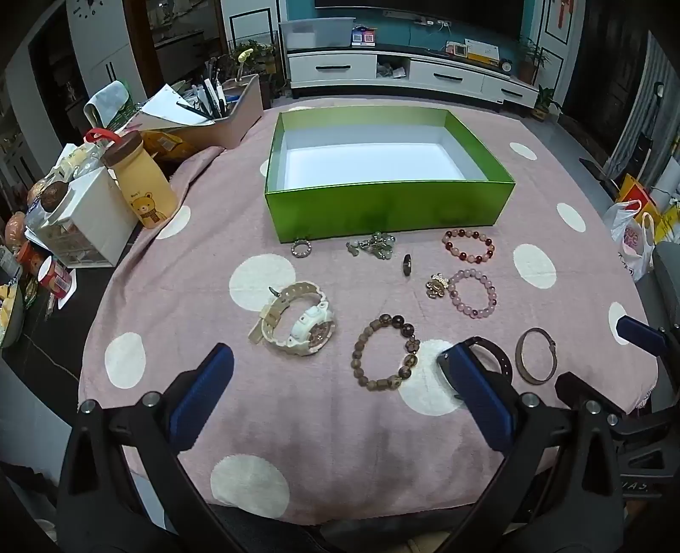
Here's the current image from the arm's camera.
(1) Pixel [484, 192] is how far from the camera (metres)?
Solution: Its depth is about 0.248 metres.
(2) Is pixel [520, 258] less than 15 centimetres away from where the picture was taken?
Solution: No.
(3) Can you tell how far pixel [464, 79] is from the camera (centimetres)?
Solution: Approximately 139.6 centimetres.
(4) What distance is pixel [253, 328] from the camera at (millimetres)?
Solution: 217 millimetres or so.
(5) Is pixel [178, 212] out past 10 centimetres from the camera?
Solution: Yes.
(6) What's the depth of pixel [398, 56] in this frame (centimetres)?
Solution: Depth: 135.6 centimetres.
